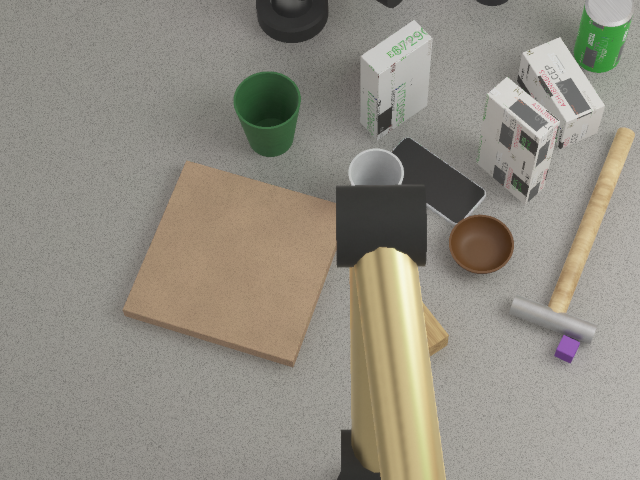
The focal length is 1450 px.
Estimate the distance between the camera and the box at pixel (561, 90). Measure in centimeters.
Answer: 195
How far is the hammer at pixel (579, 253) from where the picture was taken (centimeters)?
Answer: 189
Estimate depth: the block at pixel (567, 349). Measure in centimeters.
Answer: 183
How far is it from the spot at pixel (396, 445) over to the hammer at pixel (579, 253) (centimeters)?
Answer: 67
